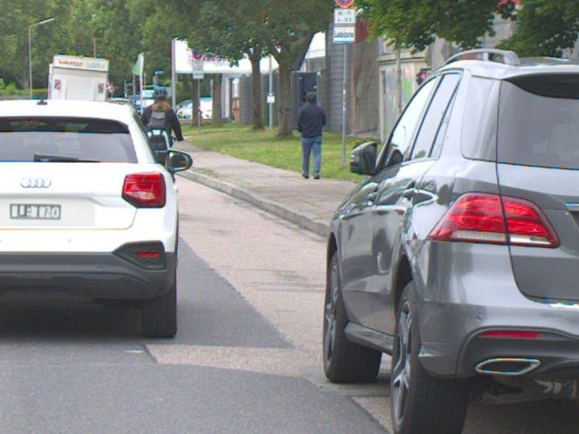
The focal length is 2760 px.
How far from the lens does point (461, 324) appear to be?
11587 millimetres

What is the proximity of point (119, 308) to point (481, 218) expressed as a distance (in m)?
5.76

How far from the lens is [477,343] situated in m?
11.4

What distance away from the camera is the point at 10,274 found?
1659cm

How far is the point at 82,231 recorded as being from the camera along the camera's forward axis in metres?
16.6

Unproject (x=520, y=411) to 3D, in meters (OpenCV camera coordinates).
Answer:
(1.02, 0.85, 12.29)

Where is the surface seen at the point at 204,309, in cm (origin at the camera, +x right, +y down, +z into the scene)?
(-62, 67, 2016)

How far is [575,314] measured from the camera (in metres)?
11.4

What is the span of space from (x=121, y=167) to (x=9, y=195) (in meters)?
0.70

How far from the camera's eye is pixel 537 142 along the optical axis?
450 inches

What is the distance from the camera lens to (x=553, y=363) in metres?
11.4

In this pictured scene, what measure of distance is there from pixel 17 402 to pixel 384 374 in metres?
2.26

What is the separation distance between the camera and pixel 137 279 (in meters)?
16.7

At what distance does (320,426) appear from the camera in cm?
1327

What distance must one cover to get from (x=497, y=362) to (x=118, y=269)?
5400 millimetres

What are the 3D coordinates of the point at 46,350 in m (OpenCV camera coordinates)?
(-1.48, 0.81, 16.80)

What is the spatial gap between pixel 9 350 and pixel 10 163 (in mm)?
1127
